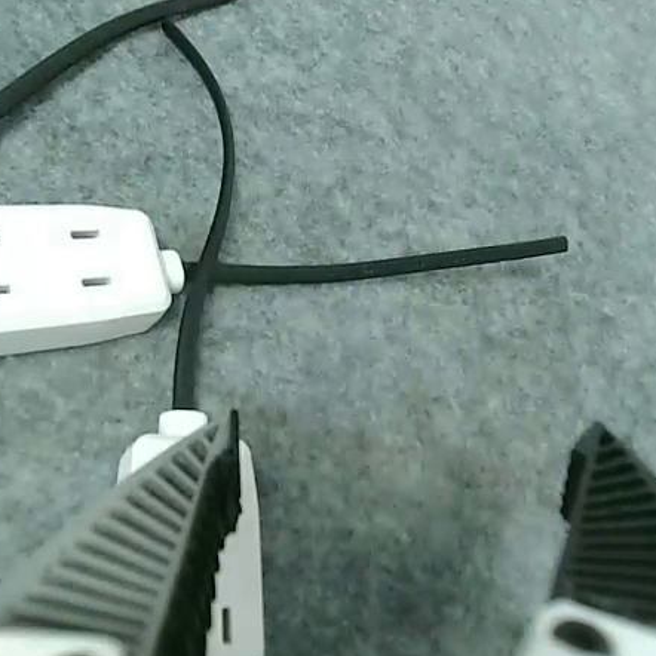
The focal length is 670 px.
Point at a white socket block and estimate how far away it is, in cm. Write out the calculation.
Pixel: (28, 279)
Edge pixels: (47, 205), (64, 346)
Span in pixels = √((64 − 47)² + (346 − 205)²) = 142 px
Actual span ≈ 3.2 cm
Depth = focal length × actual span ÷ span in pixels = 670 × 3.2 ÷ 142 = 15.1 cm
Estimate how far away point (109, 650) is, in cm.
7.2
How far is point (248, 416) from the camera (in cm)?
17.8
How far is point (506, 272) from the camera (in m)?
0.239
